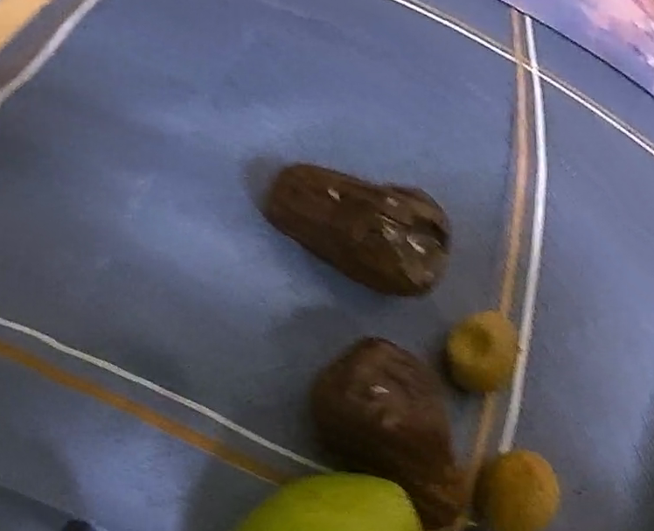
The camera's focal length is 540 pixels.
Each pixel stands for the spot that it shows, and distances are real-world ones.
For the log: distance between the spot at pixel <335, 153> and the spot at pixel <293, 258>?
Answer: 4.6 centimeters
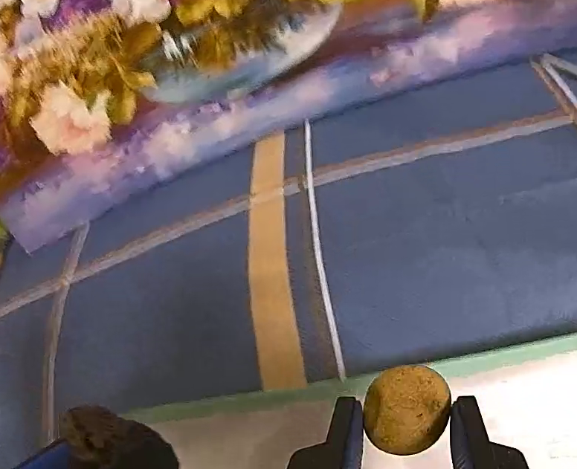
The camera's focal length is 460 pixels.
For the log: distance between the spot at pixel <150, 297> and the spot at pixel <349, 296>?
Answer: 15.1 centimeters
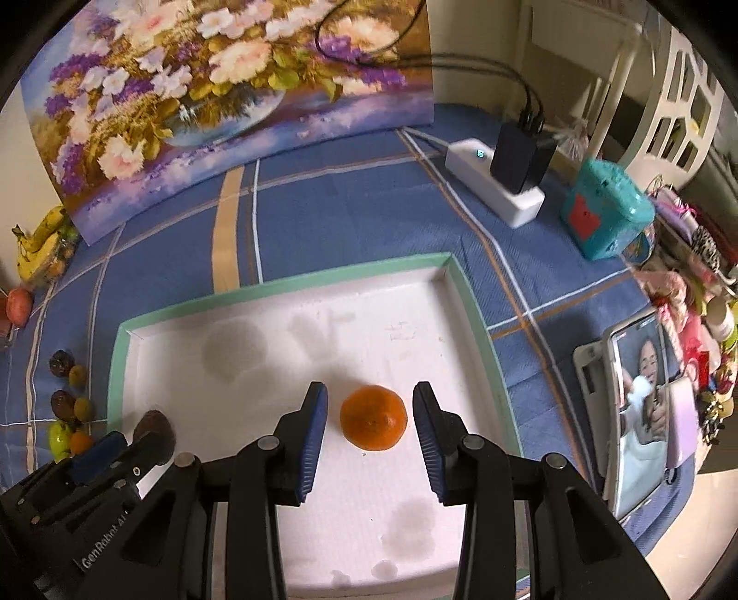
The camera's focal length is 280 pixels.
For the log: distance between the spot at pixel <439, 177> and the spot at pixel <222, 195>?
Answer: 25.0 centimeters
